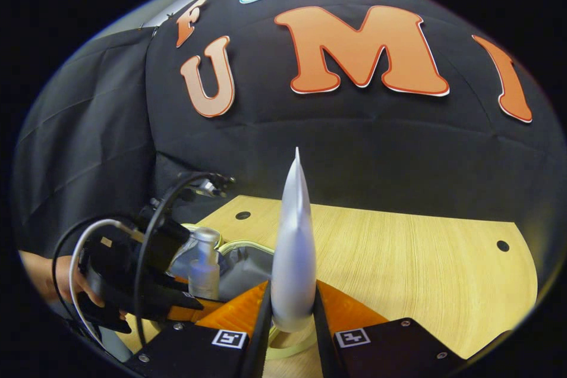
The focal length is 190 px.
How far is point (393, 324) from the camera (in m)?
0.065
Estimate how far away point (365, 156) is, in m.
0.452
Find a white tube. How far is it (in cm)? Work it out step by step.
Location: (293, 274)
Edges: (277, 240), (313, 240)
Apparent span = 313 - 277 = 36 px
True span ~ 2.0 cm
Depth = focal length * true span / apparent span = 190 * 2.0 / 36 = 10.6 cm
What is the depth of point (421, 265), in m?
0.329
